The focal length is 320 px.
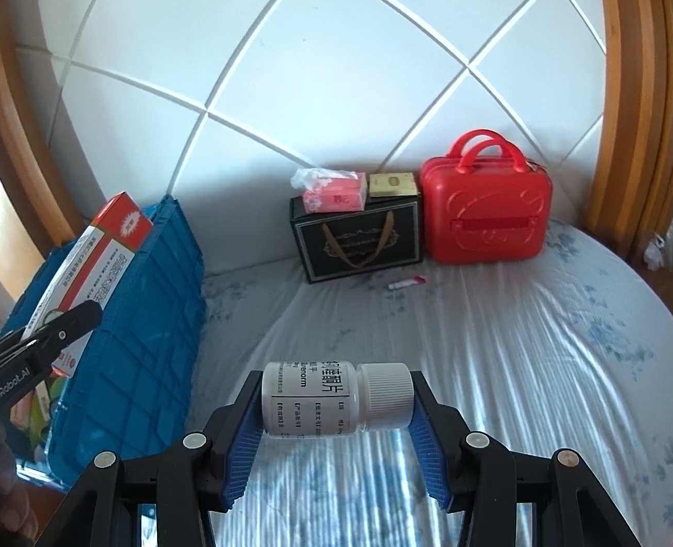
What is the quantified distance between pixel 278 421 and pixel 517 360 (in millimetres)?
547

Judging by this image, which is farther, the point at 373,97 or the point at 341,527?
the point at 373,97

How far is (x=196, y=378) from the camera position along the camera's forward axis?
0.60 metres

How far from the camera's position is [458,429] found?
0.07 meters

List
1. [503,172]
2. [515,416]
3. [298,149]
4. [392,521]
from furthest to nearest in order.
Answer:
[298,149]
[503,172]
[515,416]
[392,521]

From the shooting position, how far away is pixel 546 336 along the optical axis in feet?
1.72

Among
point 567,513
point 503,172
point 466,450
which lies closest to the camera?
point 567,513

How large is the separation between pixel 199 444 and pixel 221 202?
29.64 inches

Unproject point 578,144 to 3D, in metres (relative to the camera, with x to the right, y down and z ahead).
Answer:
(0.717, -0.399, 0.691)

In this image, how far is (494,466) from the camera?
5.9cm

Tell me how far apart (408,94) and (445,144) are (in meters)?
0.15

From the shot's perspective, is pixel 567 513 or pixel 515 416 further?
pixel 515 416

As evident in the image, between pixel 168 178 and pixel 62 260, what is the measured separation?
1.193ft

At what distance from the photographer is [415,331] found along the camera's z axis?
602 mm

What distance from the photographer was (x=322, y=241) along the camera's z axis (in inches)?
26.96

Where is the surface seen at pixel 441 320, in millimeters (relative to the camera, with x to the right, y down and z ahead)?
(210, 92, 608)

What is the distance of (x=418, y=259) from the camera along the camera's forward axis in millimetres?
743

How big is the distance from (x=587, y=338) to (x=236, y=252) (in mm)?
874

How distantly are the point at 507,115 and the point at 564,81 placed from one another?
0.23m

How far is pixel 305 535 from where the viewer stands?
347mm

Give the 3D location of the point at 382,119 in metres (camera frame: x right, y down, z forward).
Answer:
(0.103, -0.349, 0.659)

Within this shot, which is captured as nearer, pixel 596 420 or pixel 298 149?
pixel 596 420

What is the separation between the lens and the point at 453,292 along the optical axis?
25.88 inches
